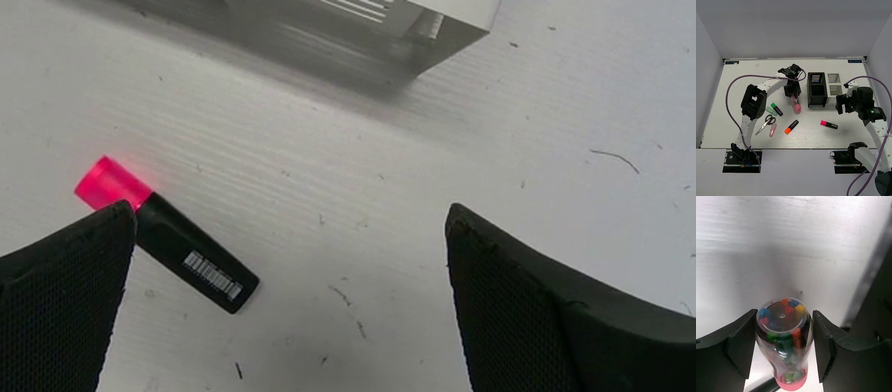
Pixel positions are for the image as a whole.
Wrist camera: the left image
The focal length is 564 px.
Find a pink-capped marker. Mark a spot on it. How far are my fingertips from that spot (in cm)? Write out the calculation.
Where the fingertips would meet: at (288, 214), depth ≈ 14.9 cm
Pink-capped marker: at (160, 231), depth ≈ 28.5 cm
Forward = object depth - fingertip depth = 28.5 - 14.9 = 13.6 cm
Right of the fingertips ≈ -7.0 cm
Down from the fingertips ≈ 2.3 cm
Straight-line distance = sqrt(forward^2 + right^2 + down^2) = sqrt(13.6^2 + (-7.0)^2 + 2.3^2) = 15.5 cm
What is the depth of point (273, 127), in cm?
29.9
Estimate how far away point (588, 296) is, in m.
0.087
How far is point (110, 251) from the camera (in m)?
0.132
